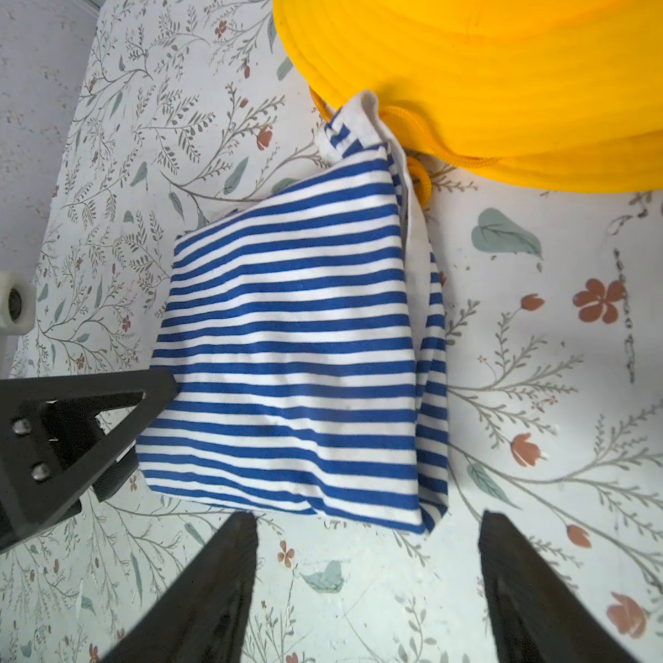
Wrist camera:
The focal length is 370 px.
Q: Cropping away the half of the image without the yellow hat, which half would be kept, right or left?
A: right
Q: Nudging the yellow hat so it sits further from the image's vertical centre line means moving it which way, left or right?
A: right
